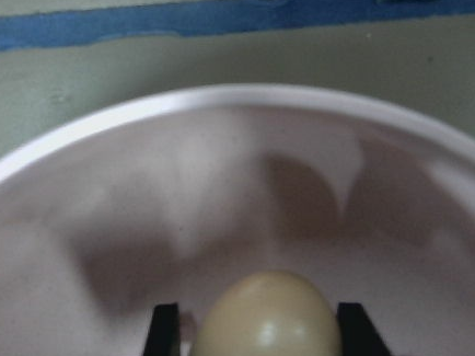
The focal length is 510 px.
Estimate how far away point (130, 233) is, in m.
0.15
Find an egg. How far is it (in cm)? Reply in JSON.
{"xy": [266, 345], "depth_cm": 12.7}
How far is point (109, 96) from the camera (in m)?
0.15
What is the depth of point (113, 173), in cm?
14.8
